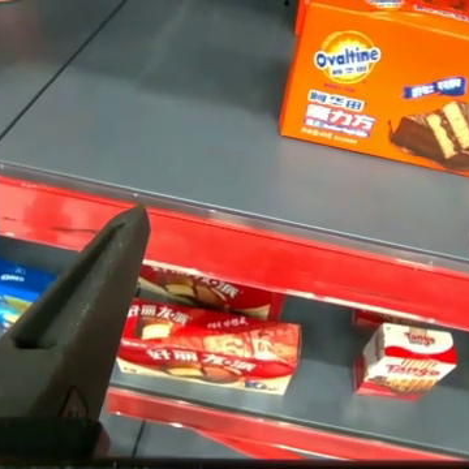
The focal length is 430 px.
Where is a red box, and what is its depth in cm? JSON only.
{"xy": [407, 358], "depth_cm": 53.8}
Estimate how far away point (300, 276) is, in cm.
27.6
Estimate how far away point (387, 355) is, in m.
0.537
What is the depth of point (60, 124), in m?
0.291
